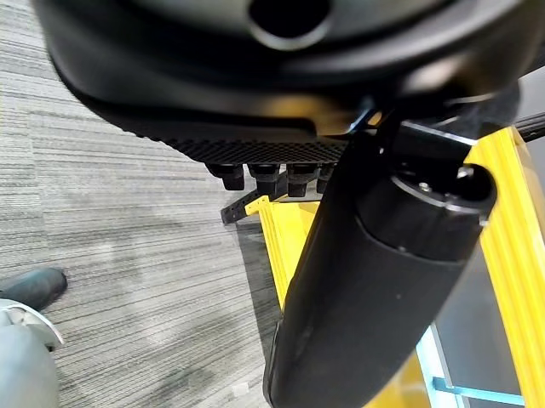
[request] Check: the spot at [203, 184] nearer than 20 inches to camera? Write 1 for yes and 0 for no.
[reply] 0
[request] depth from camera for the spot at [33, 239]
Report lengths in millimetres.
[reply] 470 millimetres
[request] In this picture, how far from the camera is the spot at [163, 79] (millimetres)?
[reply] 51 millimetres
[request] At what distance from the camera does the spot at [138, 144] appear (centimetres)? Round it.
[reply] 62 centimetres
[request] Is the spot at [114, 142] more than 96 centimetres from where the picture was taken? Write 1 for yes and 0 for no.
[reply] 0
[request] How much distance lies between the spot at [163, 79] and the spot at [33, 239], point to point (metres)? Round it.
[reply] 0.61 metres
